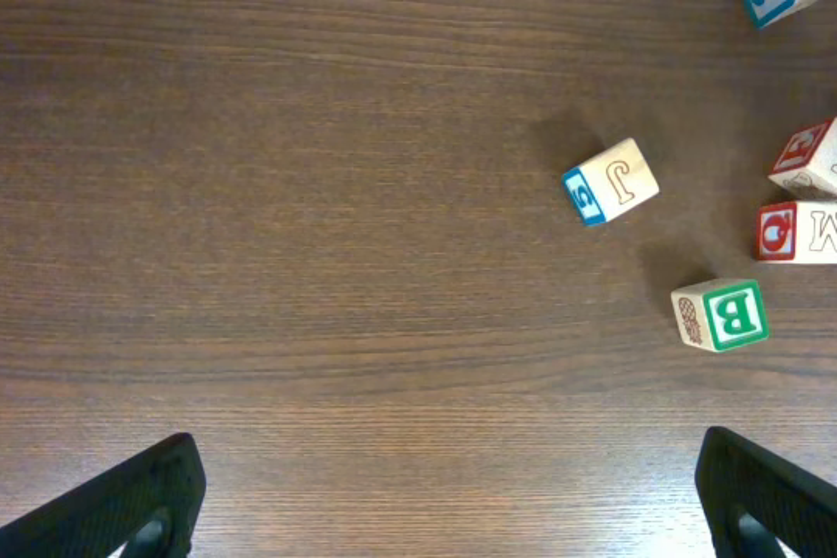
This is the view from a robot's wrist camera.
* **the pale-wood lettered cube at x=609, y=185 lateral side:** right
* **the green-faced cube at x=723, y=324 left/right from fingers (millimeters):** right 131
* **fingertips to the green-faced cube at x=723, y=324 along approach axis (millimeters):** 139
